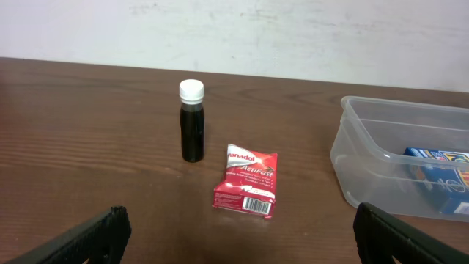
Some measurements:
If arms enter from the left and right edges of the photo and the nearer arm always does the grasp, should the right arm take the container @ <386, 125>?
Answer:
yes
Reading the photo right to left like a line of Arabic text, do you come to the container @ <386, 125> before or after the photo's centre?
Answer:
before
